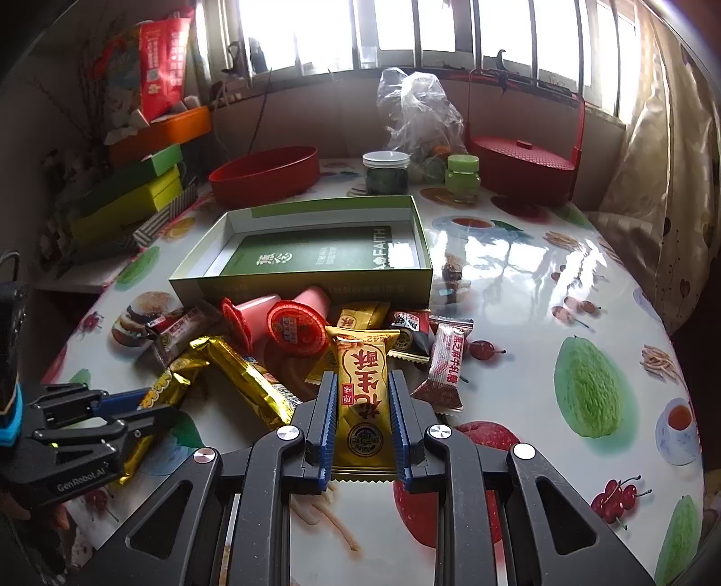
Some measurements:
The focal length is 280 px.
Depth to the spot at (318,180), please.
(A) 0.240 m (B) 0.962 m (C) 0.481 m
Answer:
(C) 0.481 m
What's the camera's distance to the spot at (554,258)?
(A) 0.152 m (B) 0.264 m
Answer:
(B) 0.264 m
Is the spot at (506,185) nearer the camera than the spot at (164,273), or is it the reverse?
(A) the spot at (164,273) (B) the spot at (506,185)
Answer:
(A) the spot at (164,273)
